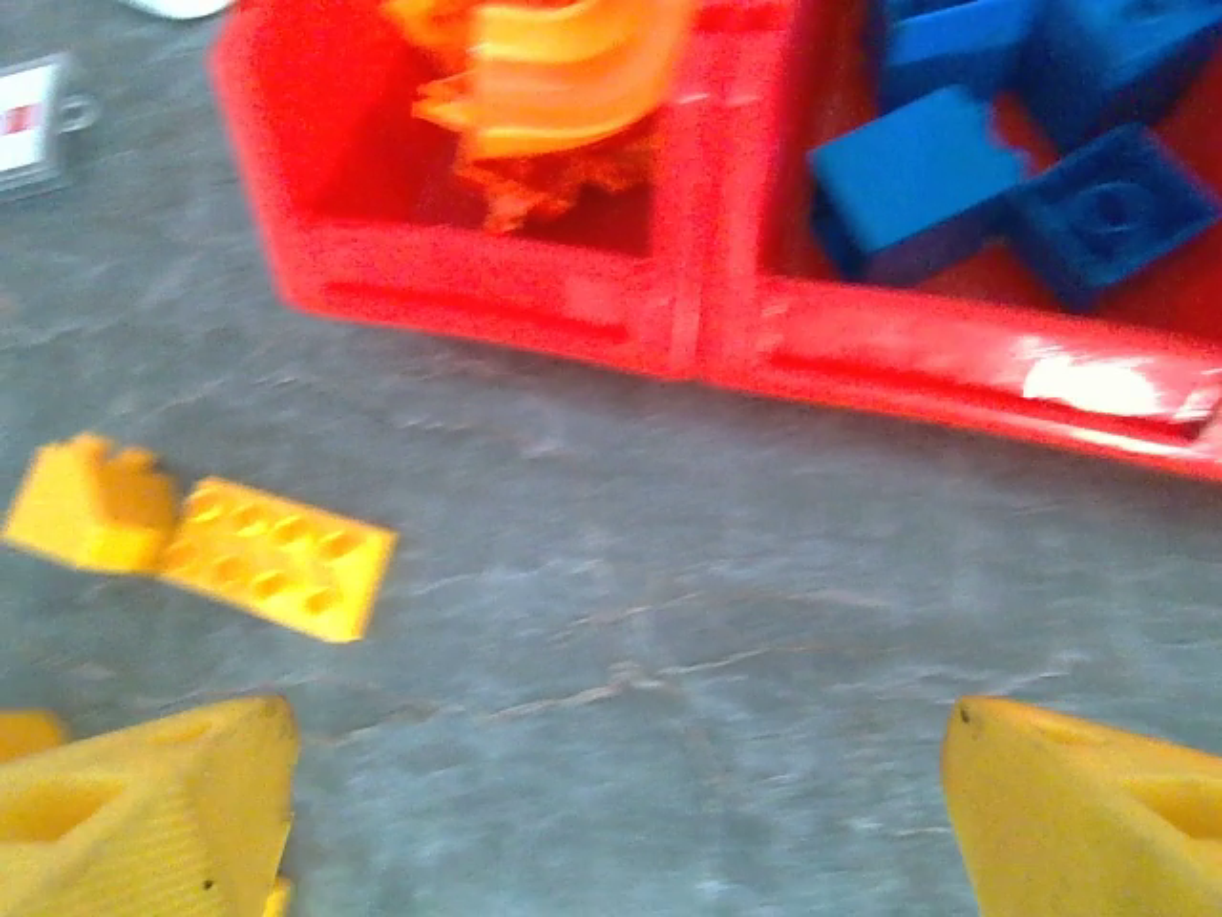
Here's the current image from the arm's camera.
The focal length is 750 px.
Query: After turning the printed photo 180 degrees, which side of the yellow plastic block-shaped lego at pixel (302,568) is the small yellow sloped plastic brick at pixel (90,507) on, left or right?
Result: Right.
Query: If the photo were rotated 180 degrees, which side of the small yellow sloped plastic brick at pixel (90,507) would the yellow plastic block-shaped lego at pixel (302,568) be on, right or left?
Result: Left.
